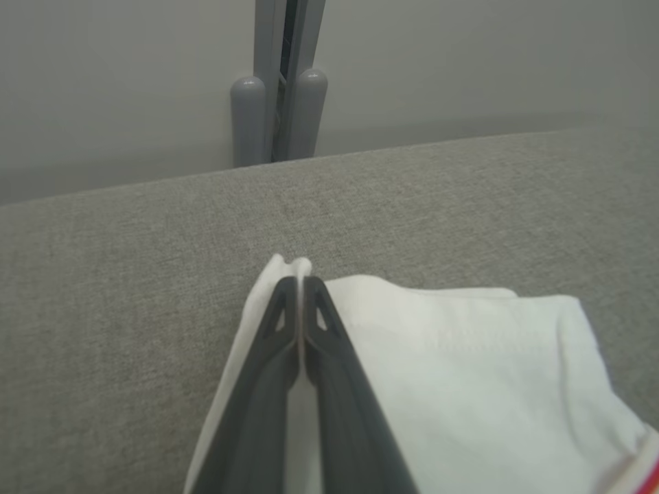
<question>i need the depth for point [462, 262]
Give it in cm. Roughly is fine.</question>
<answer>14 centimeters</answer>
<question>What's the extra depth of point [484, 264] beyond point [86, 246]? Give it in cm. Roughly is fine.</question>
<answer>3 centimeters</answer>
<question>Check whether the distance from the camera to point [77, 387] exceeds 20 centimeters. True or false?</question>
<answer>false</answer>
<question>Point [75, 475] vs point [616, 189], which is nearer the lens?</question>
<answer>point [75, 475]</answer>
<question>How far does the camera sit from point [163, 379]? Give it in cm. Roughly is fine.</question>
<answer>9 centimeters</answer>
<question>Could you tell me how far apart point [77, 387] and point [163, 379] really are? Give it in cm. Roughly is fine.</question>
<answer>2 centimeters</answer>
